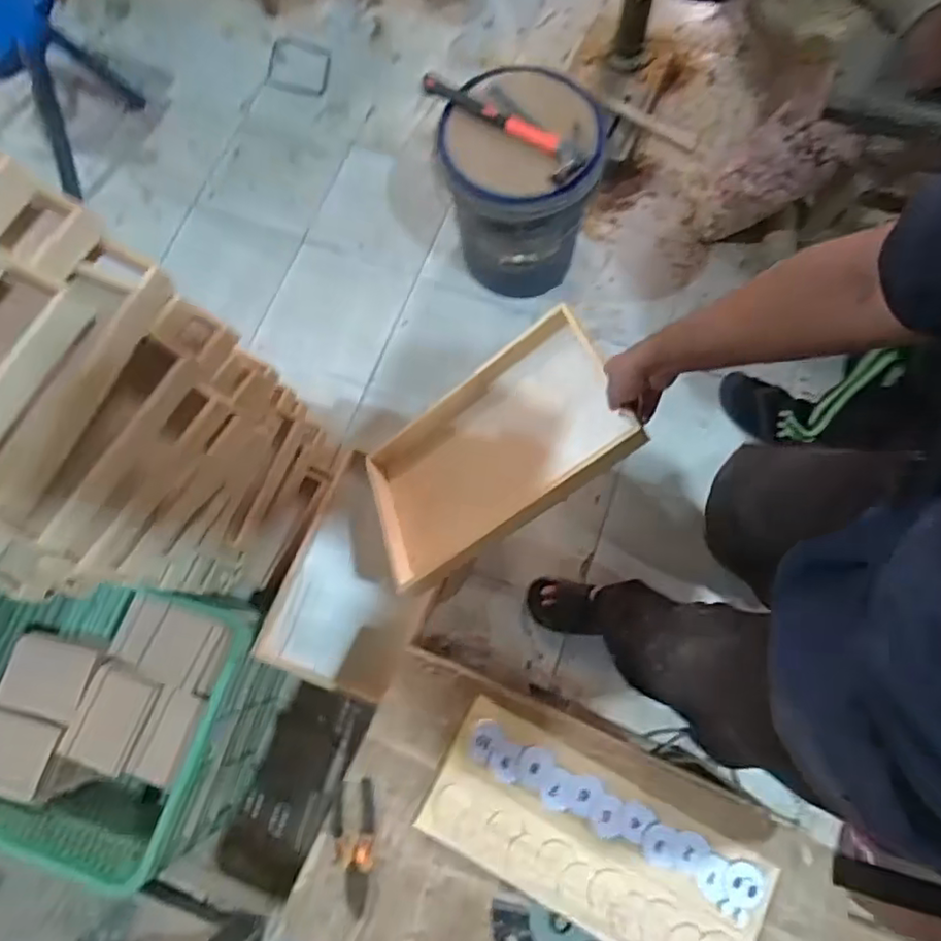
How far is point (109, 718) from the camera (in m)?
1.00
